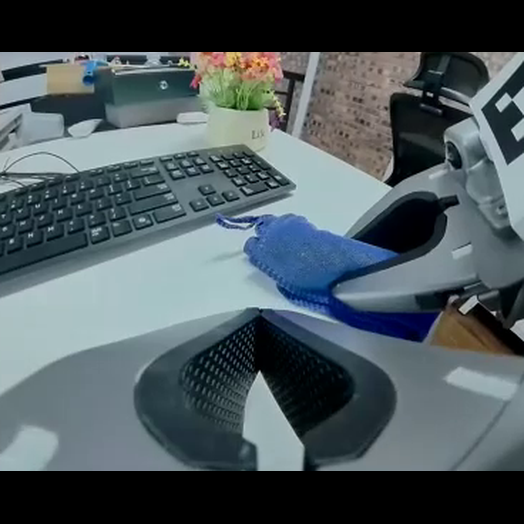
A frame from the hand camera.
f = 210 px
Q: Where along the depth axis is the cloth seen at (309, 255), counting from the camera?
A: 152mm or so.
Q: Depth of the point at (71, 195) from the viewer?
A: I'd say 162mm.
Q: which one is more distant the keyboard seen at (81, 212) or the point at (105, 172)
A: Probably the point at (105, 172).
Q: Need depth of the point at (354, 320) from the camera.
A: 151mm.
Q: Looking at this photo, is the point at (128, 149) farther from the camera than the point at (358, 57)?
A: No.
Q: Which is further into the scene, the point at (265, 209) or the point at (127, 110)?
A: I think the point at (127, 110).
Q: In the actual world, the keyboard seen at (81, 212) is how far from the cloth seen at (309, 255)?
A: They're about 200mm apart.
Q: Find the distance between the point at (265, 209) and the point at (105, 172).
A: approx 192mm
